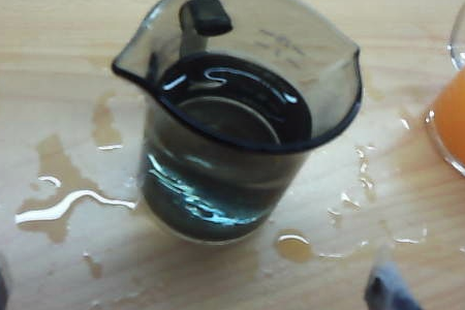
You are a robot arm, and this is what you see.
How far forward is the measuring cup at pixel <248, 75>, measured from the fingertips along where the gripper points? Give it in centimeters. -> about 7.3 centimeters
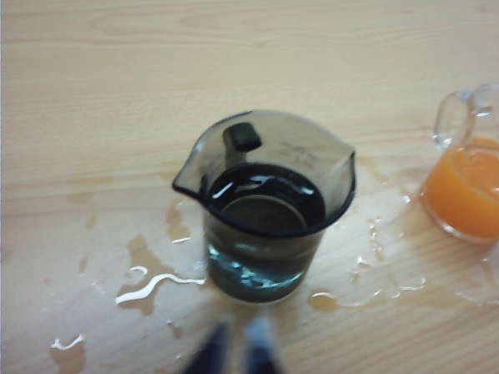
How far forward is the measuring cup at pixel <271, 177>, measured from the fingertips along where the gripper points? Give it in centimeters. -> about 8.3 centimeters
